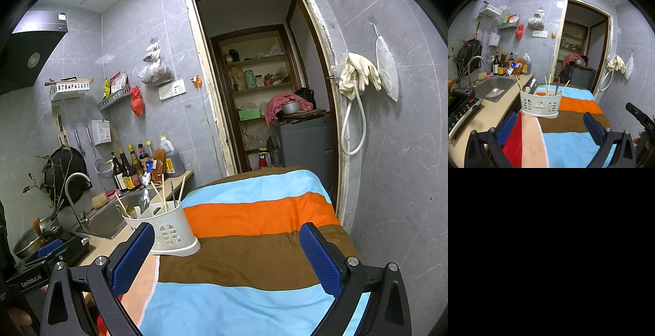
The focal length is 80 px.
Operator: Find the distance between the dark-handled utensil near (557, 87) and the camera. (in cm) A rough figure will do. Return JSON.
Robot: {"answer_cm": 37}
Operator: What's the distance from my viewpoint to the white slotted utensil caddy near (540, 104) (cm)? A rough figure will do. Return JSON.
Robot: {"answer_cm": 33}
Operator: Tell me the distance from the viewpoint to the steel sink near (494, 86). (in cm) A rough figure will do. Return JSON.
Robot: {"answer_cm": 71}
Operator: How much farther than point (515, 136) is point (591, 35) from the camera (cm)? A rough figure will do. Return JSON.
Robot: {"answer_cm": 129}
